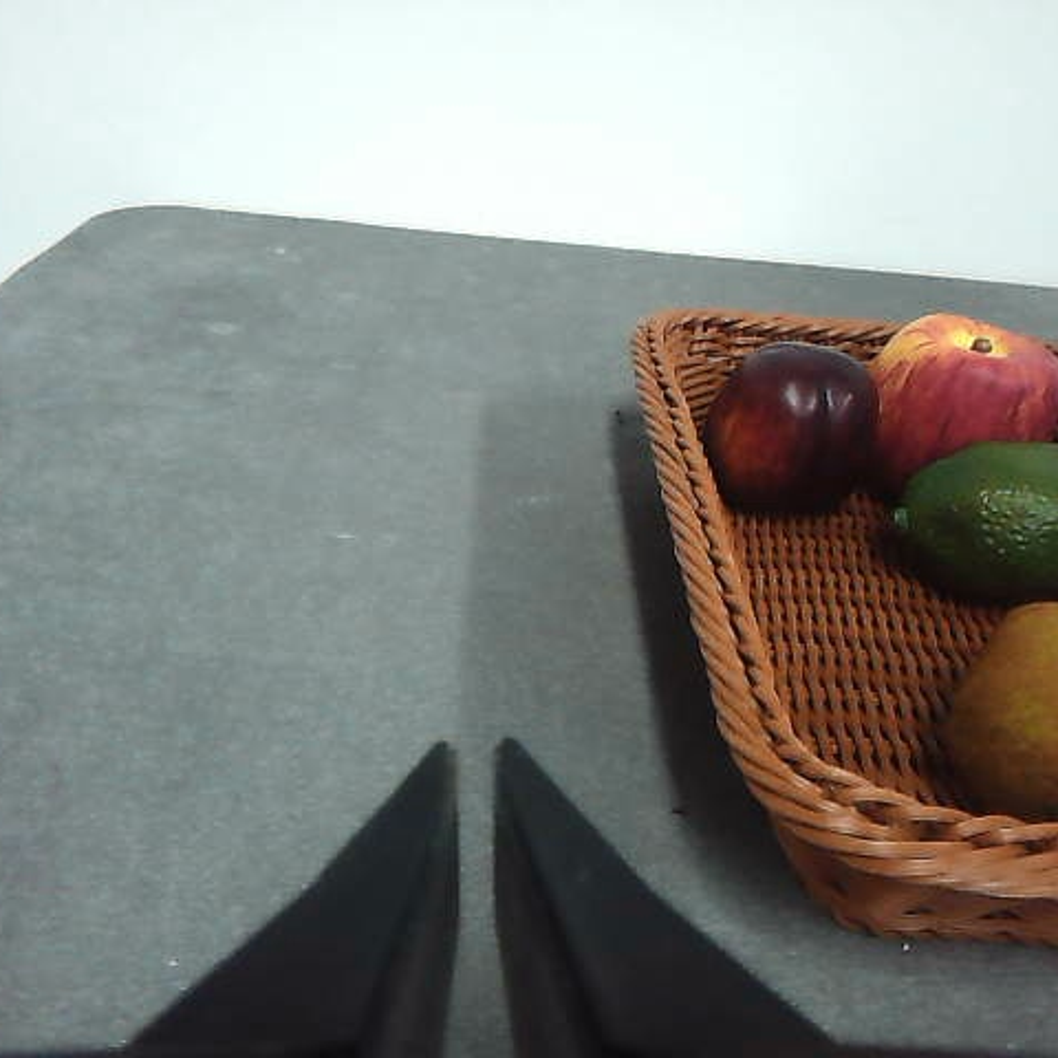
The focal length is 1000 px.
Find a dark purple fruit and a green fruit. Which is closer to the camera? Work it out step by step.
Dark purple fruit: pixel (792, 424), depth ~ 36.2 cm
Green fruit: pixel (1023, 519), depth ~ 32.5 cm
Depths: 32.5 < 36.2
Answer: green fruit
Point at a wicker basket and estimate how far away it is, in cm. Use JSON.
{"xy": [728, 642], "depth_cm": 24.4}
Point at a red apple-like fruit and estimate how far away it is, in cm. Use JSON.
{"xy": [968, 389], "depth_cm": 36.2}
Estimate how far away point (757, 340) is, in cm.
42.7
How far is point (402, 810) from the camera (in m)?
0.102
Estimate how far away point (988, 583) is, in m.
0.335
